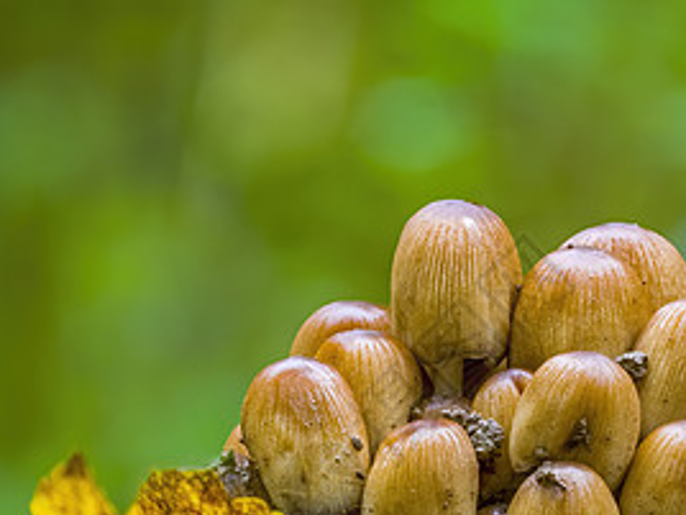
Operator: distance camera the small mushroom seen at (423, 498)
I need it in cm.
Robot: 24.5 cm
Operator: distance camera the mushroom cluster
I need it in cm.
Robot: 25.3 cm
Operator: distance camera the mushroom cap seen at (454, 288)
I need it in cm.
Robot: 25.8 cm
